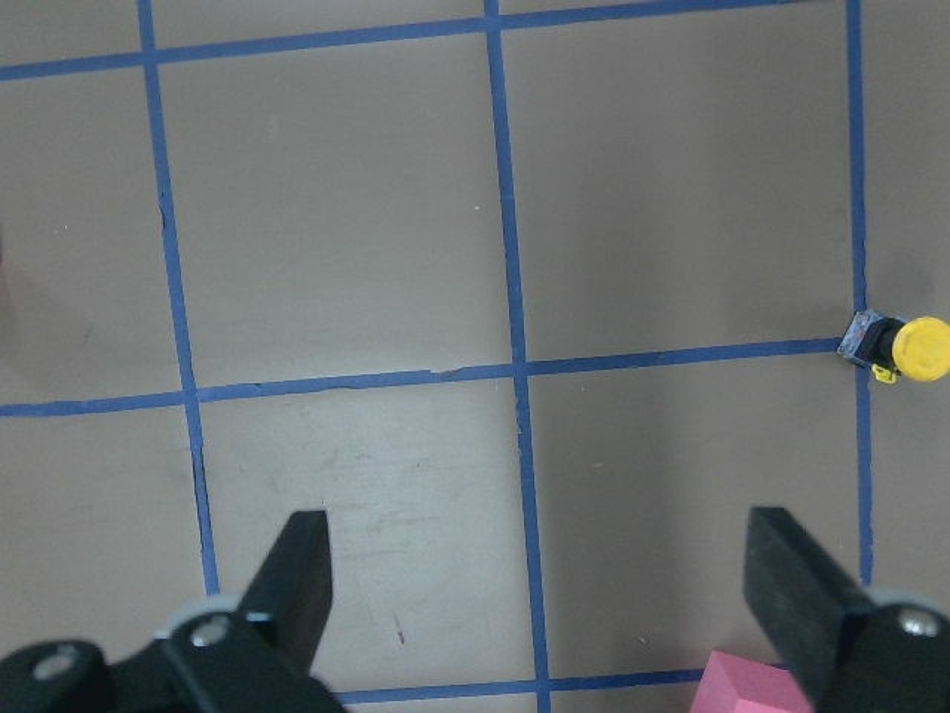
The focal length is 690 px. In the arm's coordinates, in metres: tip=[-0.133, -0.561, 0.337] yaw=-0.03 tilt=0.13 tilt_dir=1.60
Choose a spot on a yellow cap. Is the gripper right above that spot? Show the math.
Yellow cap: at (922, 342)
Going straight down, the gripper lands at: (518, 372)
Error right in the image ~ 0.240 m
Error up in the image ~ 0.023 m
Image right, in the arm's axes = (cos(yaw), sin(yaw)) = (cos(-0.03), sin(-0.03)) = (1.000, -0.030)
Image up, in the arm's axes = (-sin(yaw), cos(yaw)) = (0.030, 1.000)
Move = error right * image right + error up * image up = 0.240 * (1.000, -0.030) + 0.023 * (0.030, 1.000) = (0.241, 0.016) m
New position = tip + move = (-0.133, -0.561) + (0.241, 0.016) = (0.108, -0.545) m
Distance to move = sqrt(0.241**2 + 0.016**2) = 0.242 m
Lined up (within 0.02 m)? 0.242 >= 0.02, so no
